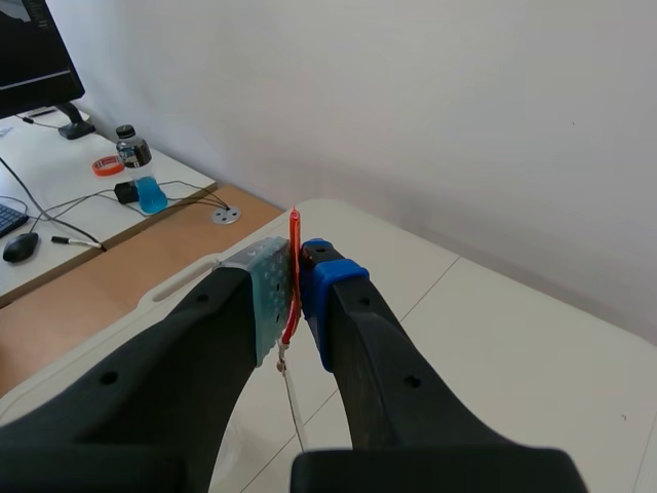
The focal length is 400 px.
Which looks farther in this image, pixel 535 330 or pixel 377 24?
pixel 377 24

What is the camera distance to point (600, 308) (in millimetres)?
614

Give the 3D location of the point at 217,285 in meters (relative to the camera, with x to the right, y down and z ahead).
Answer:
(-0.028, 0.010, 0.095)

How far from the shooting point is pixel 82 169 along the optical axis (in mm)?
1218

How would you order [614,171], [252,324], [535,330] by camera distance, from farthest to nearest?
1. [614,171]
2. [535,330]
3. [252,324]

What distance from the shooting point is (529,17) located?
47.5cm

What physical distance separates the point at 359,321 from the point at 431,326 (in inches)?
16.37

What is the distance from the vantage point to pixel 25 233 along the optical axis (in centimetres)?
96.1

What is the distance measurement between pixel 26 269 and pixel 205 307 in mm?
1039

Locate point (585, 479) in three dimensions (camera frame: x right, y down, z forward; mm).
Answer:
(218, 204, 344)

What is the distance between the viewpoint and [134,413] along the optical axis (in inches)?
2.41

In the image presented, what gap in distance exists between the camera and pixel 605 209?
1.748 feet

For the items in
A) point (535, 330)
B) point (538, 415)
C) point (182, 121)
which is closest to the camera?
point (538, 415)

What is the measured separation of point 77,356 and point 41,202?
845mm

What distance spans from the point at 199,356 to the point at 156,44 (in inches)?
45.27

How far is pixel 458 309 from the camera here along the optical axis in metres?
0.491

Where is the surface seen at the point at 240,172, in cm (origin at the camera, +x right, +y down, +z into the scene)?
(-25.1, -19.3, 107.7)

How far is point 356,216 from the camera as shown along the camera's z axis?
2.114 feet

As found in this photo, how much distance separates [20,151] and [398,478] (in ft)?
5.594

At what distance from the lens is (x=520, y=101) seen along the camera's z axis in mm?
529

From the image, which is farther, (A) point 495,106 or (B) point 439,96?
(B) point 439,96

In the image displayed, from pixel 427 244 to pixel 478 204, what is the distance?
0.466ft
